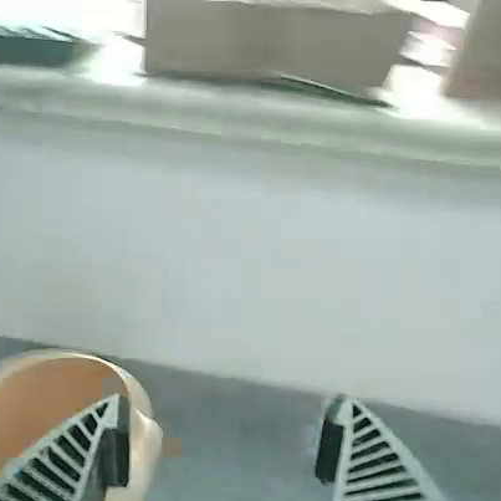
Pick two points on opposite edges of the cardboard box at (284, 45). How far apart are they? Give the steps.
Actual span ≈ 16.6 cm
Edges: (146, 45), (402, 45)
Apparent span = 402 − 146 = 256 px
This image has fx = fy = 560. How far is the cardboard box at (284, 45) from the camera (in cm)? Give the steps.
Depth = focal length × actual span ÷ apparent span = 560 × 16.6 ÷ 256 = 36.3 cm
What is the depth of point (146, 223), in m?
0.470
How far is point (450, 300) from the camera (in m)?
0.442
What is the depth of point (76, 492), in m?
0.096
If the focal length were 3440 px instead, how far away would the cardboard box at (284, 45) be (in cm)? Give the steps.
Depth = focal length × actual span ÷ apparent span = 3440 × 16.6 ÷ 256 = 223.1 cm
